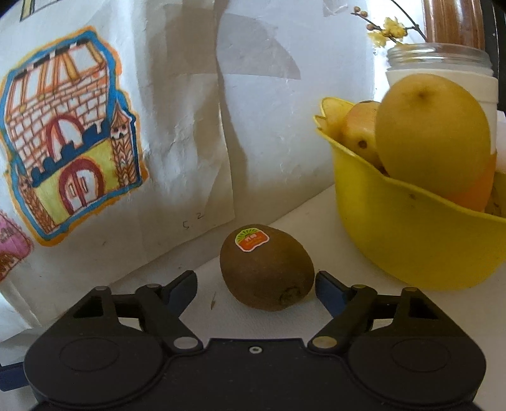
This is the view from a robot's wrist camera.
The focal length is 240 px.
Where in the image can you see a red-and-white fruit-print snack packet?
I'd need a view that shows the red-and-white fruit-print snack packet, and this one doesn't.
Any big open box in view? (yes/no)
No.
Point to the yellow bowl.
x=411, y=240
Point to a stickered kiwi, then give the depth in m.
x=267, y=267, 0.13 meters
